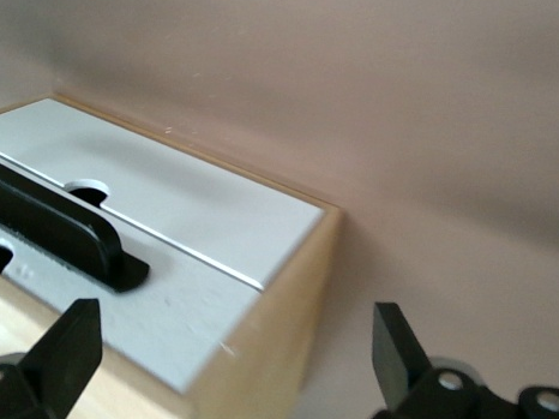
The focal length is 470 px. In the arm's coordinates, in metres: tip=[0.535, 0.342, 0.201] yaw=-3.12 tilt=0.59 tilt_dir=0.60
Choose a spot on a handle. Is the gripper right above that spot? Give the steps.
Handle: pixel (43, 217)
Spot straight below the gripper: (392, 123)
Error right in the picture: about -0.174 m
Error up in the picture: about -0.040 m
Picture right, in the arm's axes = (cos(yaw), sin(yaw)) = (cos(-3.12), sin(-3.12)) = (-1.000, -0.022)
Picture up, in the arm's axes = (-sin(yaw), cos(yaw)) = (0.022, -1.000)
Move = error right * picture right + error up * picture up = -0.174 * (-1.000, -0.022) + (-0.040) * (0.022, -1.000) = (0.173, 0.044) m
Goal = tip + move = (0.535, 0.342) + (0.173, 0.044) = (0.708, 0.386) m
Distance to move = sqrt(0.173^2 + 0.044^2) = 0.179 m
Lined up (within 0.02 m)? 0.179 >= 0.02, so no
